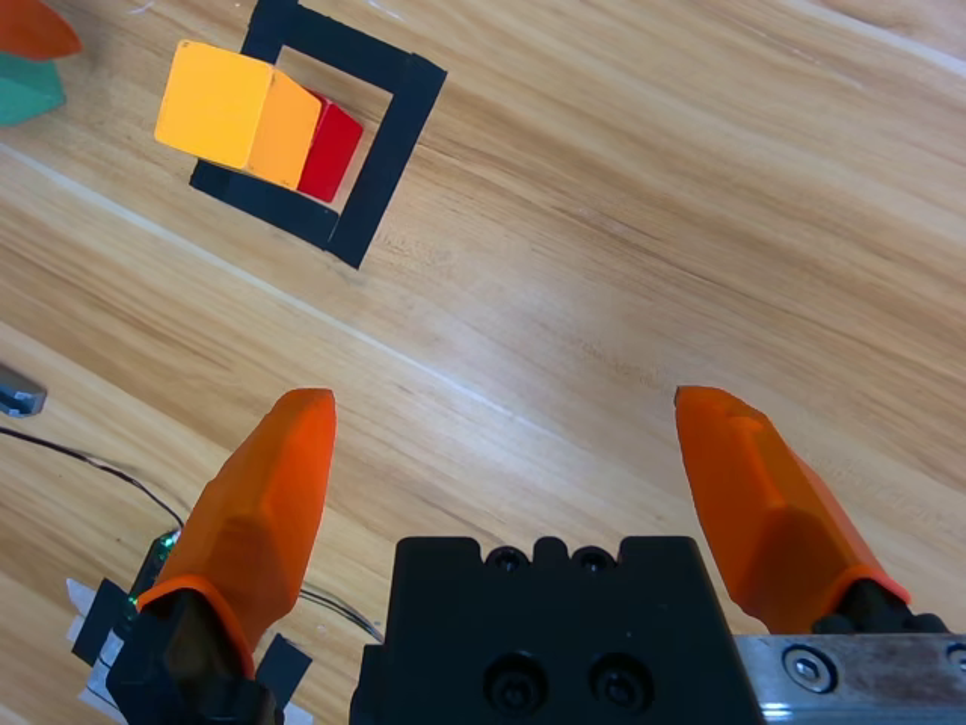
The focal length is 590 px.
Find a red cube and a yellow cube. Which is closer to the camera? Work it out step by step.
Red cube: pixel (334, 148), depth ≈ 26.9 cm
Yellow cube: pixel (228, 111), depth ≈ 21.1 cm
Depths: 21.1 < 26.9
Closer to the camera: yellow cube
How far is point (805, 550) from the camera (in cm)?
9.8
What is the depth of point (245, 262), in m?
0.304
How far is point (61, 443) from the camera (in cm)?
33.6
